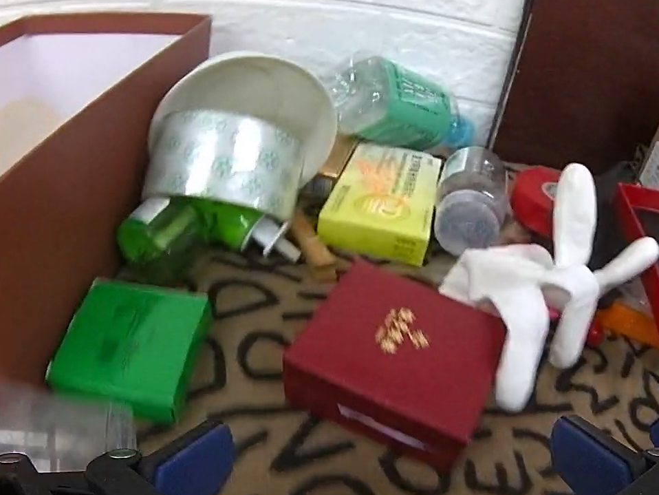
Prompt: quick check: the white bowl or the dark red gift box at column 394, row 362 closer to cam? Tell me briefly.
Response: Pretty sure it's the dark red gift box.

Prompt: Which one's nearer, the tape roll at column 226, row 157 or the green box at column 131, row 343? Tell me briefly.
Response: The green box is closer to the camera.

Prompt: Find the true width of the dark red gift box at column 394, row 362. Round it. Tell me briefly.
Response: Something like 8 cm.

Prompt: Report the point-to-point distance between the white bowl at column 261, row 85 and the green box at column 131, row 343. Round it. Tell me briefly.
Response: ~16 cm

